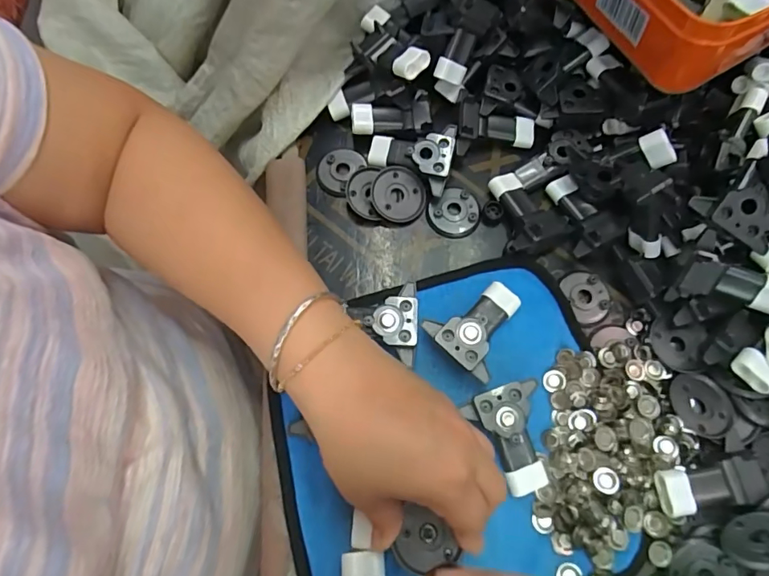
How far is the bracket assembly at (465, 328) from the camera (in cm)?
34.4
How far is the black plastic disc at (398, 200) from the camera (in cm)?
38.5
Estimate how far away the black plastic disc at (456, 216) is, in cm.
38.7
